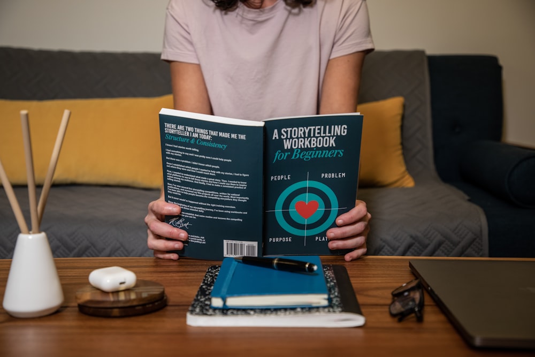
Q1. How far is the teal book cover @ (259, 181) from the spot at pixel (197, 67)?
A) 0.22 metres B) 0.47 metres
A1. B

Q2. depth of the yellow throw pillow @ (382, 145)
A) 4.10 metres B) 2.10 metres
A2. B

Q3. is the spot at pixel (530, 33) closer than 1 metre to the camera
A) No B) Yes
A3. A

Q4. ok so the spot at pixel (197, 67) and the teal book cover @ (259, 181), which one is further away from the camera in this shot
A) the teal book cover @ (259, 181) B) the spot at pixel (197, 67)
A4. B

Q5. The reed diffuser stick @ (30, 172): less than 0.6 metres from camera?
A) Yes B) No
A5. B

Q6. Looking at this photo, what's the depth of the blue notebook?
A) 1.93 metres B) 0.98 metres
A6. B

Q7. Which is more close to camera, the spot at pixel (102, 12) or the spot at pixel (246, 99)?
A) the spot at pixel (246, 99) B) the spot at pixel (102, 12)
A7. A

